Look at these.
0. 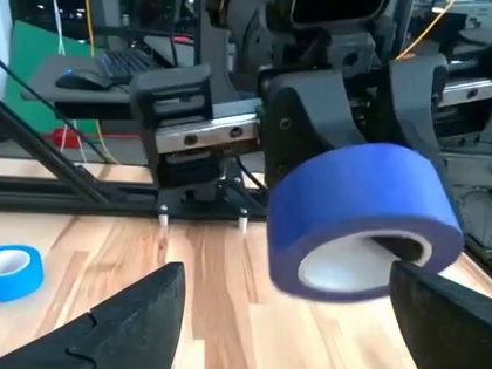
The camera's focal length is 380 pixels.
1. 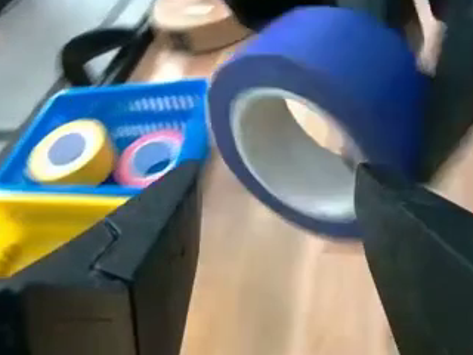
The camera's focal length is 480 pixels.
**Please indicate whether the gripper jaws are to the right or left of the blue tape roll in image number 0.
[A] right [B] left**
[B] left

